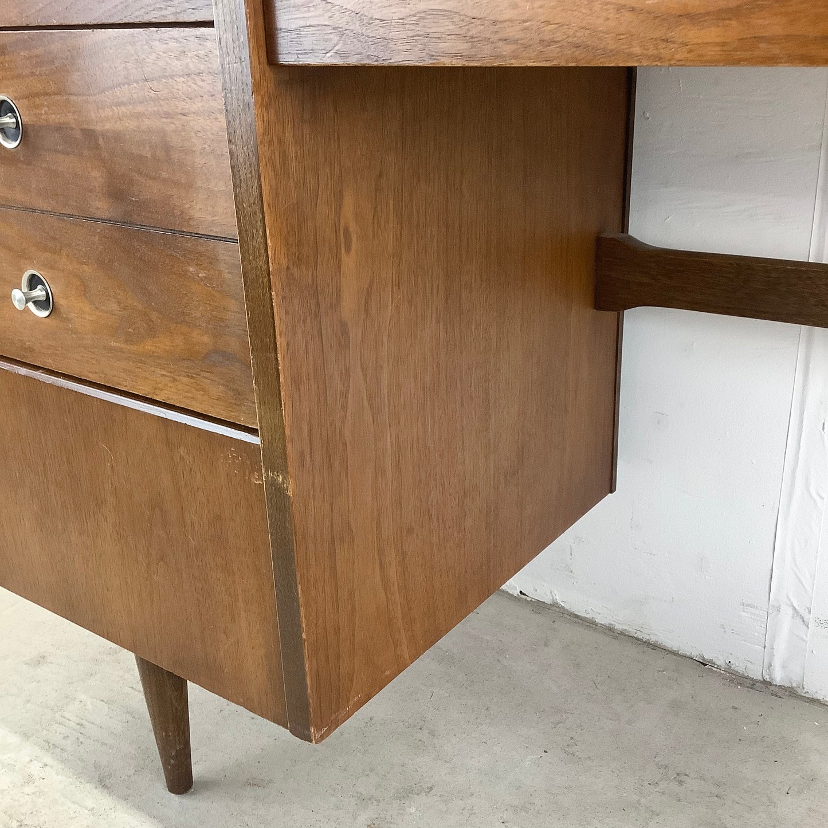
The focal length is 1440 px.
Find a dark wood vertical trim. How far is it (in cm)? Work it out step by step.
Pixel: (626, 228)
Endpoints: (613, 493), (632, 66)
Size in pixels = √((632 - 613)² + (493 - 66)²) = 427 px
Actual size ≈ 39.1 cm
Distance from the camera = focal length × actual size / size in pixels = 1440 × 39.1 / 427 = 131.9 cm
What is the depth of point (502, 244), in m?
1.174
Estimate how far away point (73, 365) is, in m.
1.150
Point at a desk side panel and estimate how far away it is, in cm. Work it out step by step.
Pixel: (431, 341)
Endpoints: (327, 733), (466, 73)
Size in pixels = √((466 - 327)² + (733 - 73)²) = 674 px
Actual size ≈ 53.0 cm
Distance from the camera = focal length × actual size / size in pixels = 1440 × 53.0 / 674 = 113.2 cm
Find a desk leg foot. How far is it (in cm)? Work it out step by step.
Pixel: (168, 722)
Endpoints: (152, 662), (184, 792)
Size in pixels = √((184 - 152)² + (792 - 662)²) = 134 px
Actual size ≈ 12.4 cm
Distance from the camera = focal length × actual size / size in pixels = 1440 × 12.4 / 134 = 133.3 cm
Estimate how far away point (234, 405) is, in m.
1.063
